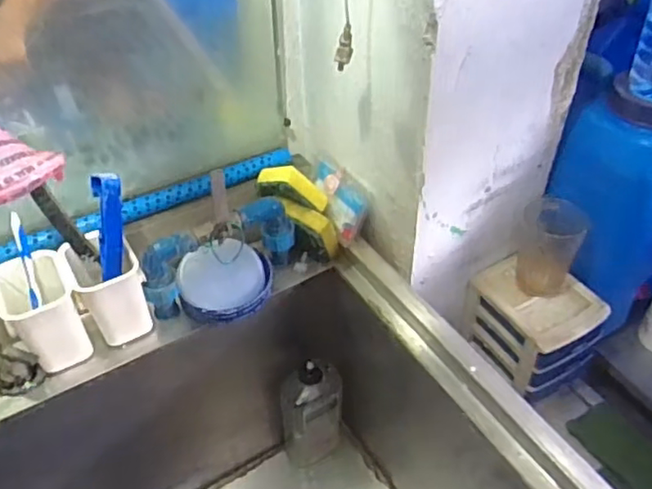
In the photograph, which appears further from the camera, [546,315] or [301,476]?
[301,476]

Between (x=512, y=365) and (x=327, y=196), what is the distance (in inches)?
15.29

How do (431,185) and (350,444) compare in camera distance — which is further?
(350,444)

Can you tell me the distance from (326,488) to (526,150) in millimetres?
667

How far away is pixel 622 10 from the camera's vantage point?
997mm

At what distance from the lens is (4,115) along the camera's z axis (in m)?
1.149

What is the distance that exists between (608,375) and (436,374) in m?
0.448

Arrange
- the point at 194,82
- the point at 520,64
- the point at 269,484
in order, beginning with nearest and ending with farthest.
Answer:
the point at 520,64
the point at 194,82
the point at 269,484

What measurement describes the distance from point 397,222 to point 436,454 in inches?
19.93

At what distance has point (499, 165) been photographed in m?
0.776

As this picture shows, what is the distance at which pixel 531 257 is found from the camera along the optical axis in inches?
34.66

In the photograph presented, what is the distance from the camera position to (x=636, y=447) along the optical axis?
823 mm

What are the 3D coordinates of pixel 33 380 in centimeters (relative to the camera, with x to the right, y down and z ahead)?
(-33.6, 15.8, 71.7)

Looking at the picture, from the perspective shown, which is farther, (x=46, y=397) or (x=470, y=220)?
(x=470, y=220)

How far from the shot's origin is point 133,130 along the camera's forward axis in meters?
0.761

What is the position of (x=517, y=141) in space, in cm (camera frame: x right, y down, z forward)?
(24.8, -13.4, 76.2)

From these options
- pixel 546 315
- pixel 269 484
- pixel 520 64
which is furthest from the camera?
pixel 269 484

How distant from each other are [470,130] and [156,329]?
18.32 inches

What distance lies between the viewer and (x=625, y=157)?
77.6 centimetres

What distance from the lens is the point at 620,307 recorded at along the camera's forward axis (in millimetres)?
933

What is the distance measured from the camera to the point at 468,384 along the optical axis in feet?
2.246

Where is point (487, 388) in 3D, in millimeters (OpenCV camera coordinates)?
(181, 162, 661)

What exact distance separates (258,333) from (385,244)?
0.318 metres
